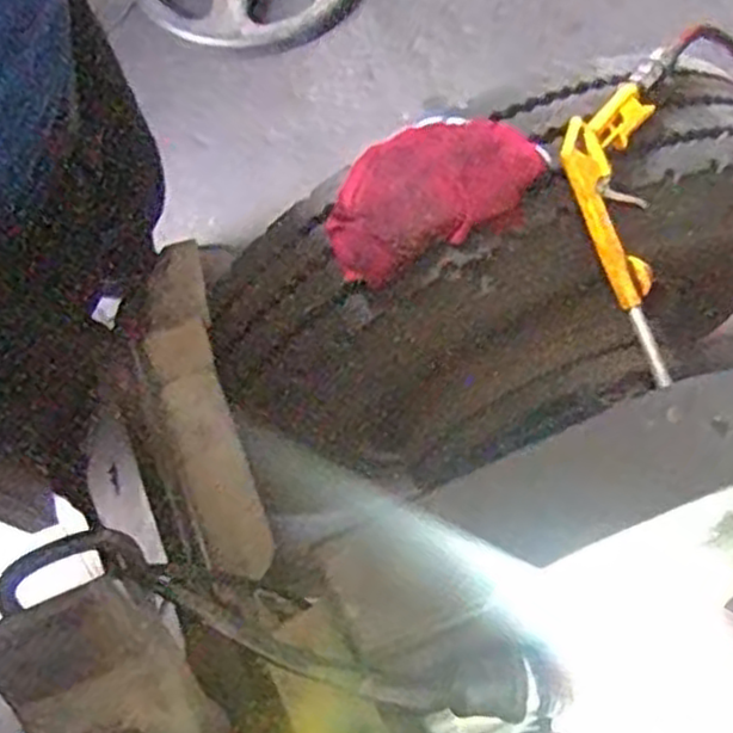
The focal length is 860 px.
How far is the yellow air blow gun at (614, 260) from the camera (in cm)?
68.5
